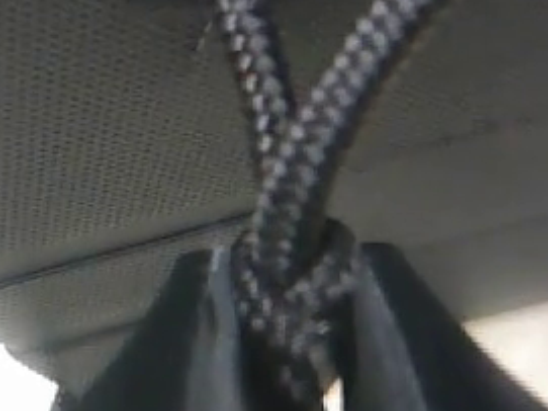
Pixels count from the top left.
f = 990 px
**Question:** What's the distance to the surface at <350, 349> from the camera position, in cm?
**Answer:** ~11.0 cm

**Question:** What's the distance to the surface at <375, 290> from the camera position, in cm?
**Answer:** ~10.3 cm

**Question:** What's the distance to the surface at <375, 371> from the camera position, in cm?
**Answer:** ~9.2 cm

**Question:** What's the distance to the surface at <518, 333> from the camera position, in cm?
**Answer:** ~27.6 cm

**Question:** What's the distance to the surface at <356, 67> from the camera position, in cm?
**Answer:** ~10.7 cm

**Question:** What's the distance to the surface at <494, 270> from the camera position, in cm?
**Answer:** ~24.8 cm

